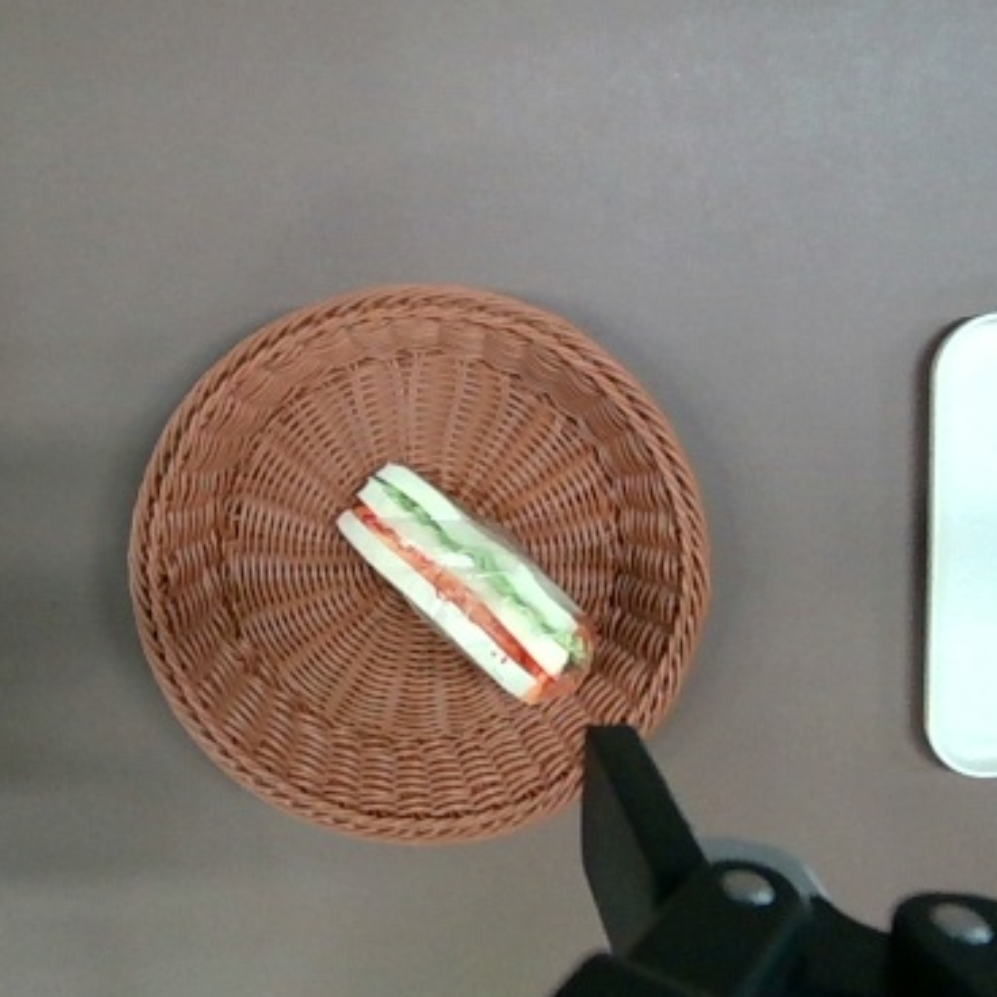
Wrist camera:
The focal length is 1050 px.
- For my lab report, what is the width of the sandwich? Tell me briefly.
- The sandwich has a width of 5.3 cm.
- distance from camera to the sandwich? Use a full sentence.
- The sandwich has a depth from the camera of 49.5 cm.
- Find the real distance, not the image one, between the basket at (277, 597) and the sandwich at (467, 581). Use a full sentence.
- The real-world distance between the basket and the sandwich is approximately 13.2 cm.
